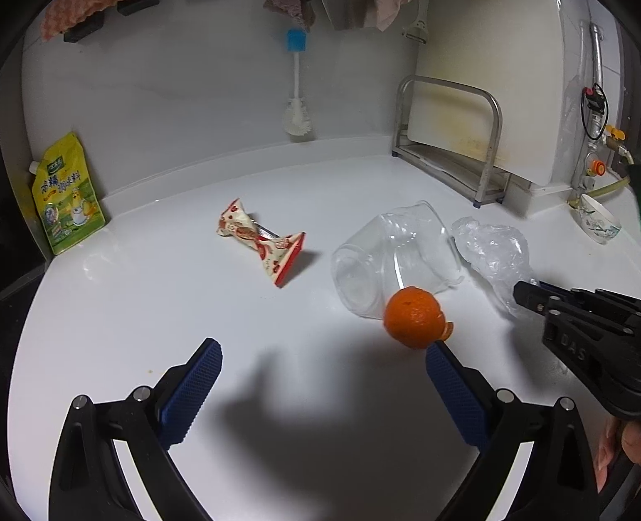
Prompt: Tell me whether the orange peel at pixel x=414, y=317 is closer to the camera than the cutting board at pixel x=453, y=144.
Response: Yes.

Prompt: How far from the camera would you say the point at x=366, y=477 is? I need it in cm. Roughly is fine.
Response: ~10cm.

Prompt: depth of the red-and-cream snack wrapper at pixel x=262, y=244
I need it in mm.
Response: ~211mm.

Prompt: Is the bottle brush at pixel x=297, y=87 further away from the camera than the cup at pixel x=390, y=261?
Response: Yes.

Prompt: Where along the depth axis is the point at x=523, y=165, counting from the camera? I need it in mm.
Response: ~230mm.

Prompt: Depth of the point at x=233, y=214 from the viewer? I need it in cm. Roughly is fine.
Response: ~24cm.

